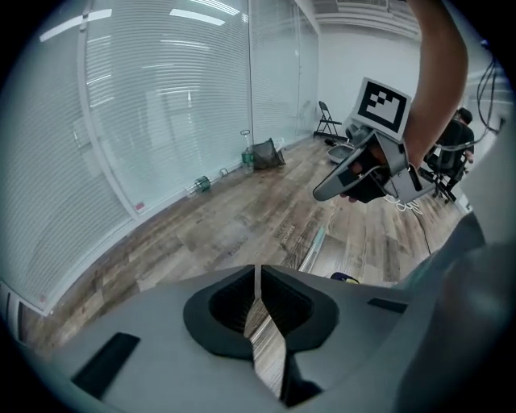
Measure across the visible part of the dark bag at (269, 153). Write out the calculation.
Physical size ~ 21.9 cm
Edge pixels: (253, 160), (279, 150)
Size in the image = sqrt((279 - 253)**2 + (160 - 150)**2) = 28 px
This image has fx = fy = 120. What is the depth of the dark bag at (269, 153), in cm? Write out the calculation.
Distance from the camera = focal length * physical size / size in the image = 120 * 21.9 / 28 = 93.9 cm
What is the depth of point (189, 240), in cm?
48.4
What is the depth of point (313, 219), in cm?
57.2
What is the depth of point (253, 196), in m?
0.73
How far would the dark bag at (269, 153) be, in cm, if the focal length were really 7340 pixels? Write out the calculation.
Distance from the camera = focal length * physical size / size in the image = 7340 * 21.9 / 28 = 5740.9 cm
